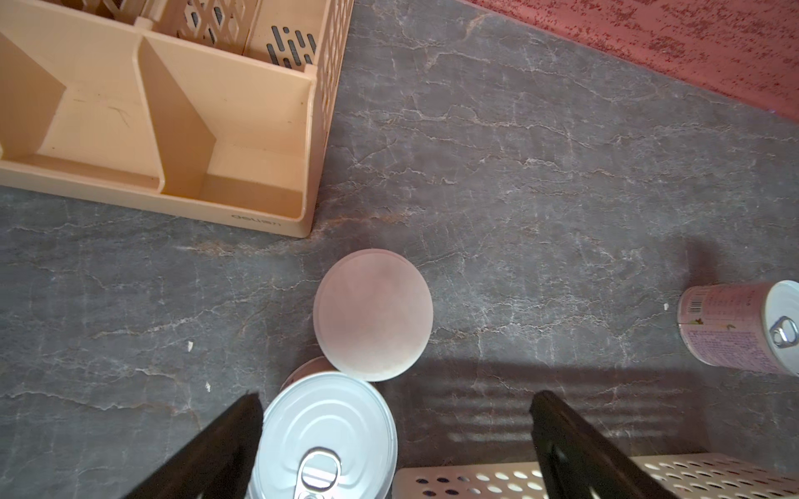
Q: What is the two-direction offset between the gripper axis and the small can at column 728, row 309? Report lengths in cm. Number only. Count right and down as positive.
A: [29.8, 7.1]
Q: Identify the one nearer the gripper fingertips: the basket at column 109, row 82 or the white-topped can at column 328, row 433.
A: white-topped can
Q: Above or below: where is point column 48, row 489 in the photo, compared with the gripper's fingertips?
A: below
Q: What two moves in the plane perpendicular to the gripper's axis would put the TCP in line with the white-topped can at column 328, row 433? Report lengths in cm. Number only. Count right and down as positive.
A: [-3.6, 6.1]
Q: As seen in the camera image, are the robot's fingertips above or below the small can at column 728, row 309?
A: below
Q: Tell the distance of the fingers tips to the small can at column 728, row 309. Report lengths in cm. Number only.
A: 33.6
